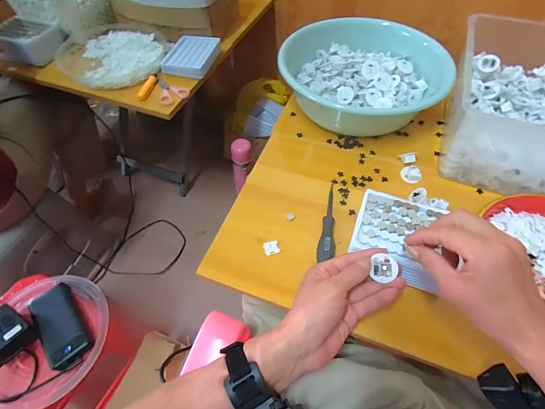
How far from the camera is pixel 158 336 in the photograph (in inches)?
25.63

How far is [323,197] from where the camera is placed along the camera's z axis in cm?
46.8

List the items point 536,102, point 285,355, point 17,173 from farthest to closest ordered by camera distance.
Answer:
1. point 17,173
2. point 536,102
3. point 285,355

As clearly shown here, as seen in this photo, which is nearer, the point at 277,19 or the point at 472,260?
the point at 472,260

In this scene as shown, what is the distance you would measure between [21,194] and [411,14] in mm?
1047

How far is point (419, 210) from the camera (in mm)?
401

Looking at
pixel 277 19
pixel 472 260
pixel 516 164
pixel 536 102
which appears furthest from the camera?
pixel 277 19

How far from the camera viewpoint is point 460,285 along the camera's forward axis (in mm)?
276

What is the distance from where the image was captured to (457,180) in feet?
1.583

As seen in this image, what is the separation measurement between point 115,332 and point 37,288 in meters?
0.241

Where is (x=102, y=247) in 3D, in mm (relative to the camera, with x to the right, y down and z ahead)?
(-514, 130, 904)

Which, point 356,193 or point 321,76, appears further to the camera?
point 321,76

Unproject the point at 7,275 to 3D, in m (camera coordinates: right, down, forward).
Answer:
(-0.600, 0.161, 0.678)

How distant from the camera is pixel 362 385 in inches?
13.52

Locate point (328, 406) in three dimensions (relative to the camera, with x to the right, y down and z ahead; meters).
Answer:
(0.063, 0.227, 0.337)

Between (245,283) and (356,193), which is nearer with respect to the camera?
(245,283)

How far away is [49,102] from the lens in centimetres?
74.6

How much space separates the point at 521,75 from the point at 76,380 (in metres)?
0.953

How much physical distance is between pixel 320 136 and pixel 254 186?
0.168 m

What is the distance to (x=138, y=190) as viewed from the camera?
3.551 feet

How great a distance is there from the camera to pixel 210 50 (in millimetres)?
677

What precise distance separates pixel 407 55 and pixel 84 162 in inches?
36.60

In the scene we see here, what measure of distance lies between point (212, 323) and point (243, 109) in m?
0.871
